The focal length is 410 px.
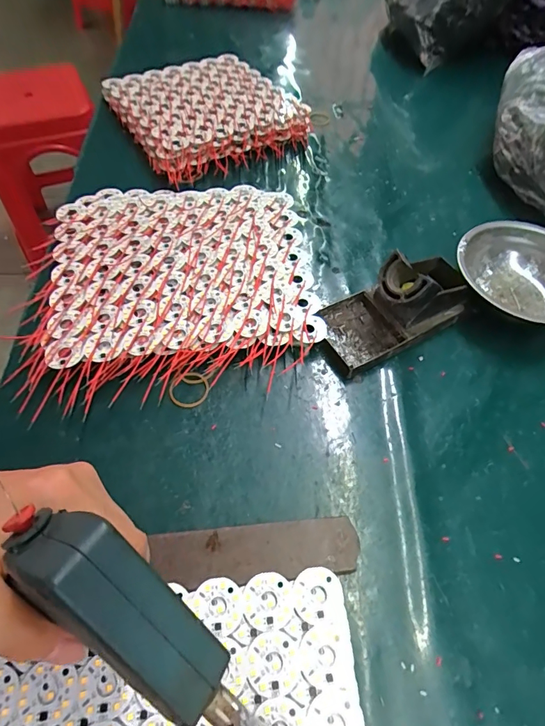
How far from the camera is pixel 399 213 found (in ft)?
1.577

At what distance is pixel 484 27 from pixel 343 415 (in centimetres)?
71.9

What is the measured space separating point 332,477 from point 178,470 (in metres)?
0.116

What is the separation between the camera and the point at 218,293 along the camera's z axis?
0.379m

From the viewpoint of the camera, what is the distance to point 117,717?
0.724 feet

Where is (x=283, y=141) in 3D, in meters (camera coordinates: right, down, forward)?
(0.014, -0.287, 0.533)

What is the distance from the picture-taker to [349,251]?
0.444 m

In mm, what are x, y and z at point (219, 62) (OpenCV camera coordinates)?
(-78, -445, 608)

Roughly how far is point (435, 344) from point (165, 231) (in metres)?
0.290

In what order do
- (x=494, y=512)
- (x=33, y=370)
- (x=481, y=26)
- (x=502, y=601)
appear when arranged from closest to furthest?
(x=502, y=601), (x=494, y=512), (x=33, y=370), (x=481, y=26)

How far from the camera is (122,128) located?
52.2 centimetres

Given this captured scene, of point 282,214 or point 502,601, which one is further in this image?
point 282,214

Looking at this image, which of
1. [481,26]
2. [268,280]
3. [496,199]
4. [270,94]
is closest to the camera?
[268,280]

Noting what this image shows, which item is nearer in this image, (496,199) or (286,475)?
(286,475)

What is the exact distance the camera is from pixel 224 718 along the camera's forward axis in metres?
0.164

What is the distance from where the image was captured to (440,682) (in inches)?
9.69

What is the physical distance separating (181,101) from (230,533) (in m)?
0.541

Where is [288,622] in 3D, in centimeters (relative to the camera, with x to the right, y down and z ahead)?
(0.9, 15.6, 24.8)

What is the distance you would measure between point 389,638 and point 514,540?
113 millimetres

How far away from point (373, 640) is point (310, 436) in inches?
5.47

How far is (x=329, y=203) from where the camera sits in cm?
47.7

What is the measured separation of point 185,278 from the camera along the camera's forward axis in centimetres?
38.6

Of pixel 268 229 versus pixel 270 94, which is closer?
pixel 268 229
